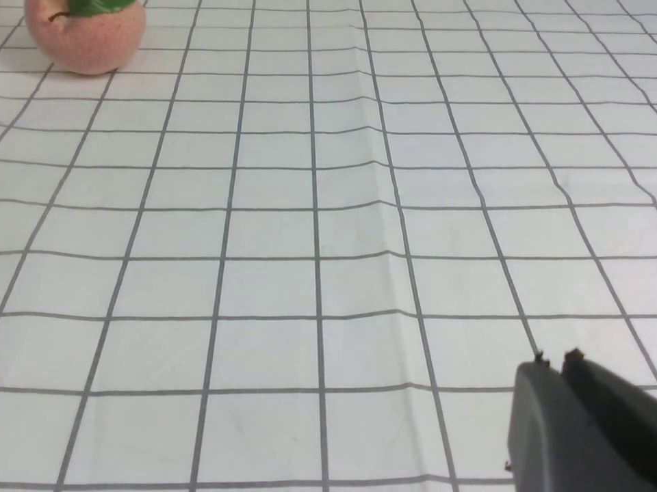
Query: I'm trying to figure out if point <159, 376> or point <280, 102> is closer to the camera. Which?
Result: Point <159, 376>.
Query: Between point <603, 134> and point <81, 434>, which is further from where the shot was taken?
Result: Point <603, 134>.
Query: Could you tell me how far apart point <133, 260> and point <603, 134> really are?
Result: Approximately 30.9 centimetres.
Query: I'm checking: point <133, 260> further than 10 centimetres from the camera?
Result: Yes.
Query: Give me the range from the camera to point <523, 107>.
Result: Approximately 44.3 centimetres.
